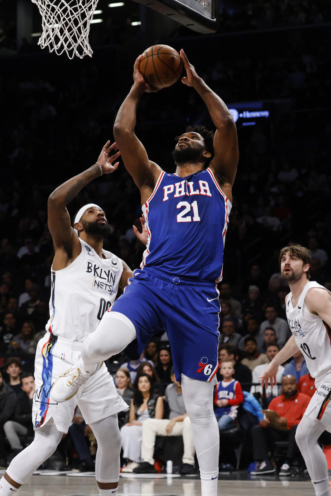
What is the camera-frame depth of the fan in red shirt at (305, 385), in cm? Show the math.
Opposite edges: (309, 373), (299, 392)
Actual span parallel to the image plane ~ 29.8 cm
Span in the image = sqrt((309 - 299)**2 + (392 - 373)**2) = 21 px
Focal length ~ 620 px
Depth = focal length * actual span / span in the image = 620 * 29.8 / 21 = 879.8 cm
